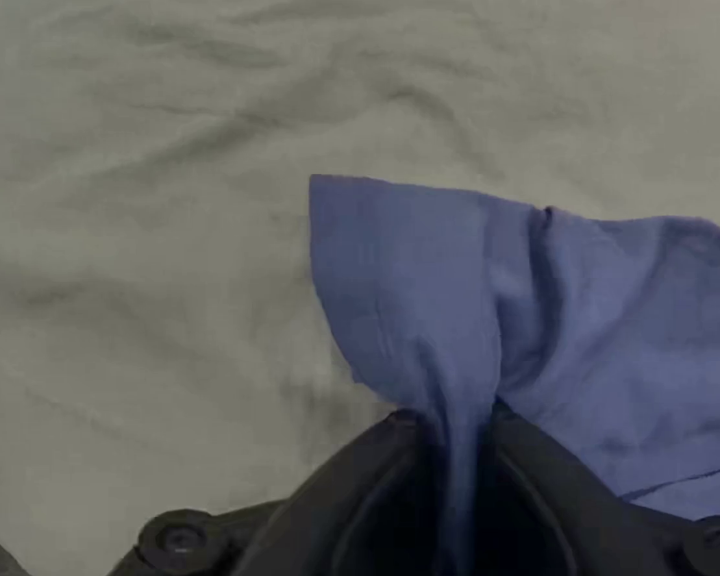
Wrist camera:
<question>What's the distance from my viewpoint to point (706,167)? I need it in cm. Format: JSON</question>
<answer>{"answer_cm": 17.1}</answer>
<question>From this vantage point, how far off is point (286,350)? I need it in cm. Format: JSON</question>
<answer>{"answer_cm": 16.2}</answer>
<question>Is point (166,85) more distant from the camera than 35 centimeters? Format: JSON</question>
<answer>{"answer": false}</answer>
